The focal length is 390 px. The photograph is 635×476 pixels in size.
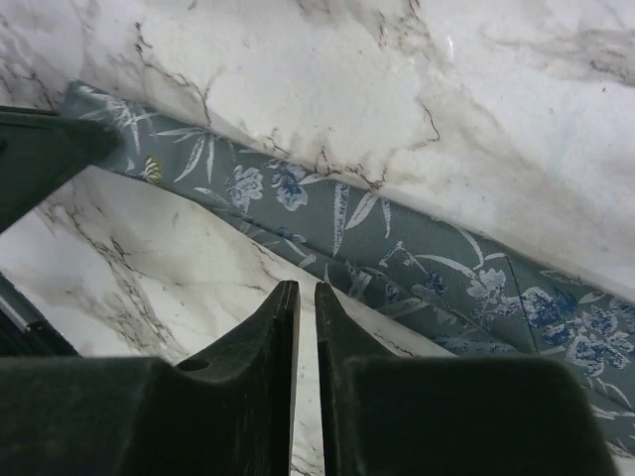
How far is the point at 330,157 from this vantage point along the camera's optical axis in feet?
0.540

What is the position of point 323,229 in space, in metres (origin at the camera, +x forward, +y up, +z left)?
(0.160, 0.005, -0.001)

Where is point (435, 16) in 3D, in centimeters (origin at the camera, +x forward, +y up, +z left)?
(13.7, 8.0, -4.1)

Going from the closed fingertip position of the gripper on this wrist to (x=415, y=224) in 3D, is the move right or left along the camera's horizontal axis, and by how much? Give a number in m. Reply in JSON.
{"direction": "right", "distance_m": 0.042}

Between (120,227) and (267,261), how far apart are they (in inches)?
4.03

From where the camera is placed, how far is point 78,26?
0.209 m

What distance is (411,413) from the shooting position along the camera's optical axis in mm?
30

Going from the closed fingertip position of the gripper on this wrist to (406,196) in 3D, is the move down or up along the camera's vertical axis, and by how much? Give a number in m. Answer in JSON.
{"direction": "up", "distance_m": 0.037}

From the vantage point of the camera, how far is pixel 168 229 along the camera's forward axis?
8.39 inches

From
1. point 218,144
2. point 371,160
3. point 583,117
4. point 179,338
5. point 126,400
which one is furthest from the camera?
point 179,338

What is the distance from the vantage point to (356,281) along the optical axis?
0.533 feet

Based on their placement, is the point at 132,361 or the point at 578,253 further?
the point at 578,253

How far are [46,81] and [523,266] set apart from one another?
0.273 metres

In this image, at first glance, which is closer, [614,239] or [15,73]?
[614,239]

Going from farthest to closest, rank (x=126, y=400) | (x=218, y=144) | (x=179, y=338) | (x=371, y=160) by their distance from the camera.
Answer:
(x=179, y=338) → (x=218, y=144) → (x=371, y=160) → (x=126, y=400)

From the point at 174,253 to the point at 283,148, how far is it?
0.298 feet

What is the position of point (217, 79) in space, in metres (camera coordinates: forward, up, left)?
(0.180, 0.075, 0.048)

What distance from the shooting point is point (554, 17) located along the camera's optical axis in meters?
0.123

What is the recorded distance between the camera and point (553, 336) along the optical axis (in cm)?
12.8

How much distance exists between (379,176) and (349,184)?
0.044 feet

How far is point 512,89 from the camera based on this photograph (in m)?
0.132

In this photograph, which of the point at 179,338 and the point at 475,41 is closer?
the point at 475,41

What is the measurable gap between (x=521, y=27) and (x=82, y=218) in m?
0.251

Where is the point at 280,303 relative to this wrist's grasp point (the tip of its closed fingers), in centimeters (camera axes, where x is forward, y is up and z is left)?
(-3.3, 0.1, 0.6)

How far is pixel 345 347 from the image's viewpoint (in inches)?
3.25

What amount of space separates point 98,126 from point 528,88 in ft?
0.559

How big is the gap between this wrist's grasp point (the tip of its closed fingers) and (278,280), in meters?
0.043
